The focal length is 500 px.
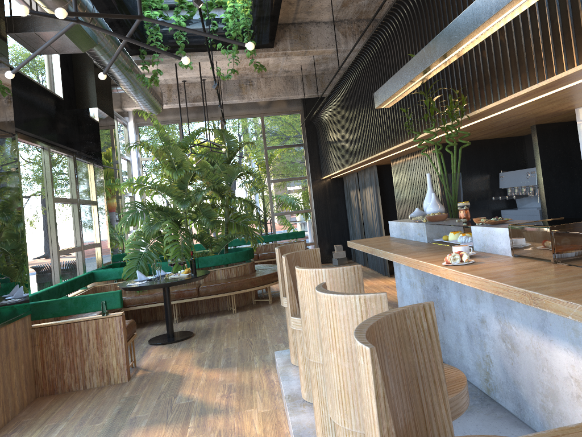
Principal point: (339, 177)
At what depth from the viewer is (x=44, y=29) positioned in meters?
4.73

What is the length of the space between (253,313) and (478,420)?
4876 mm

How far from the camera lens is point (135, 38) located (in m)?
7.11

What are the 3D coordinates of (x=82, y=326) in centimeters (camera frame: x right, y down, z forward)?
(-237, 137, 467)

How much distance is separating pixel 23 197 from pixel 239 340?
9.72 ft

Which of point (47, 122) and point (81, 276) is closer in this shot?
point (47, 122)

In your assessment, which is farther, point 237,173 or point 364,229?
point 364,229

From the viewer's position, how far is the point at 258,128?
12.3 m

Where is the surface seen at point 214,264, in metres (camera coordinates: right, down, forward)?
(-1.90, 1.33, 7.71)

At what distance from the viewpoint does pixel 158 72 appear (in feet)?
23.4

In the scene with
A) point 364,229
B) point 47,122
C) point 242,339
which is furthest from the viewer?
point 364,229

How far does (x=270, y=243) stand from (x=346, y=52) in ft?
17.4

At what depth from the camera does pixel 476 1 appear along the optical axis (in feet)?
9.13

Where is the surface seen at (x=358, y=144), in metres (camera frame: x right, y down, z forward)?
(0.33, -0.55, 8.33)

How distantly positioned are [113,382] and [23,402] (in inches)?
28.0

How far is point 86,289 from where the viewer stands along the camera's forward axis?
7033 mm

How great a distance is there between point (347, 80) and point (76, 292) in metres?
5.10

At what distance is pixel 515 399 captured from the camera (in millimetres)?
2801

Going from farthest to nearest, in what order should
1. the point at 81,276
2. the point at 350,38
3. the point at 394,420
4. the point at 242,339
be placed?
the point at 350,38, the point at 81,276, the point at 242,339, the point at 394,420

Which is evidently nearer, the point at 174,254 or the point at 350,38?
the point at 174,254

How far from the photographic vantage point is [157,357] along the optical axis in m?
5.46

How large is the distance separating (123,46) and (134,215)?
456 cm

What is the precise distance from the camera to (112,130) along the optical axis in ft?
27.7
